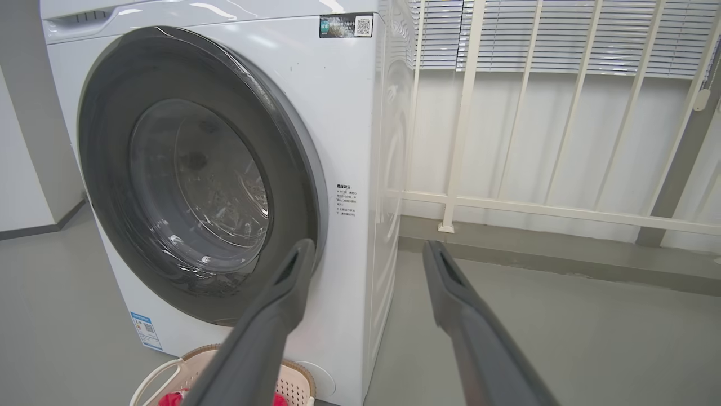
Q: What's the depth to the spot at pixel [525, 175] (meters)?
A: 1.156 meters
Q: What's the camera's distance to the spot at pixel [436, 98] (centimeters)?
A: 111.9 centimeters
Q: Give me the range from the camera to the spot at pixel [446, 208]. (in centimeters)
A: 118.4 centimeters
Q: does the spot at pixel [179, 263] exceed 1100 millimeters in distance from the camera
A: no
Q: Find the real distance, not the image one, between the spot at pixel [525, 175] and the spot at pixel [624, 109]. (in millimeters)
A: 428 millimeters
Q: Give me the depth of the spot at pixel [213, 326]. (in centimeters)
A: 56.4 centimeters
